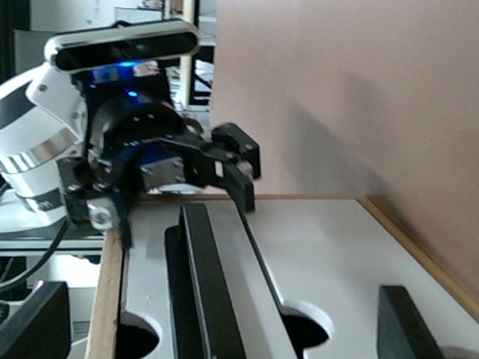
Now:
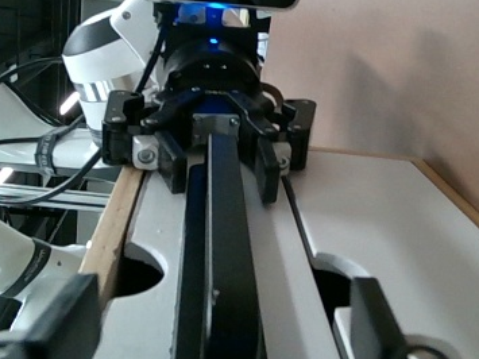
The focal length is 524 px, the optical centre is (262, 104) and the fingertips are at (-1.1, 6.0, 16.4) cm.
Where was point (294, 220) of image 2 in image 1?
[260, 270]
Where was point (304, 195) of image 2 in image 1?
[263, 243]
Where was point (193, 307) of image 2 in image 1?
out of view
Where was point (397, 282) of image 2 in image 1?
[352, 319]
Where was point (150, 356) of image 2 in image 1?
out of view
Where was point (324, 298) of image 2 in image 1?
[293, 341]
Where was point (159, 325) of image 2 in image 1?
out of view
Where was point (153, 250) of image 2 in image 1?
[145, 315]
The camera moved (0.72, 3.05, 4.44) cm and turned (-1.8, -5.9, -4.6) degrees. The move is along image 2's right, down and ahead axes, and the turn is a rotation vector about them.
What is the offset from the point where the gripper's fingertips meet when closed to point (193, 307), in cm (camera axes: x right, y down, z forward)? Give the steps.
In image 1: out of view, so can't triangulate
Estimated depth ≈ 17.0 cm
Right of the camera = (x - centre x) * depth / focal length = (193 - 262) * 17.0 / 524 = -2.2 cm
Down from the camera = (y - centre y) * depth / focal length = (307 - 104) * 17.0 / 524 = 6.6 cm
Offset = (right, down, depth) - fingertips = (-2.2, 6.6, 17.0) - (-1.1, 6.0, 16.4) = (-1.1, 0.6, 0.6) cm
Between the fingers? maybe
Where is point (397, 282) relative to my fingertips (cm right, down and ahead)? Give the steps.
In image 1: (352, 319)
Lens distortion: small
With the camera's turn undone = (352, 319) rotated by (1.8, 5.9, 4.6) degrees = (390, 313)
Disparity in y = 313 - 282 = 31 px
Pixels from centre = 313 - 104 = 209 px
Depth = (focal length * move down - pixels from centre * move ahead) / disparity = (524 * 3.05 - 209 * 4.44) / 31 = (1598.2 - 927.96) / 31 = 670.24 / 31 = 21.6 cm
Right of the camera = (x - centre x) * depth / focal length = (397 - 262) * 21.6 / 524 = 5.6 cm
Down from the camera = (y - centre y) * depth / focal length = (282 - 104) * 21.6 / 524 = 7.3 cm
Offset = (right, down, depth) - fingertips = (5.6, 7.3, 21.6) - (-1.1, 6.0, 16.4) = (6.7, 1.3, 5.2) cm
Between the fingers? no
